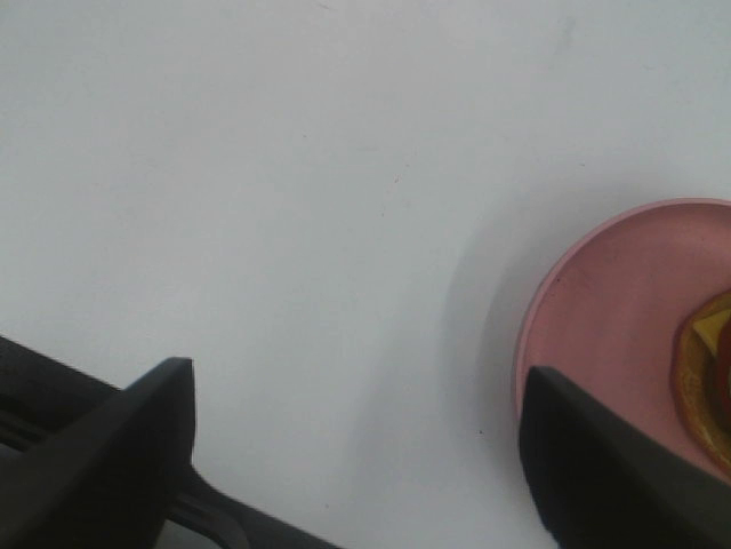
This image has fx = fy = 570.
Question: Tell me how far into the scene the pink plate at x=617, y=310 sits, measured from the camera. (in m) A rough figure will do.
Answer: about 0.31 m

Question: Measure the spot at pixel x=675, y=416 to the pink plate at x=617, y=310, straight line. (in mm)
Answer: about 61 mm

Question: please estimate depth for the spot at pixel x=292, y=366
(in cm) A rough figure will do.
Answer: about 30 cm

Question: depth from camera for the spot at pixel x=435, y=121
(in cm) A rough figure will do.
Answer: about 34 cm

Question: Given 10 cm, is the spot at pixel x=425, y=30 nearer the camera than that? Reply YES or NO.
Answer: NO

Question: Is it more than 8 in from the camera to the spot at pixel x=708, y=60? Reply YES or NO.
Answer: YES

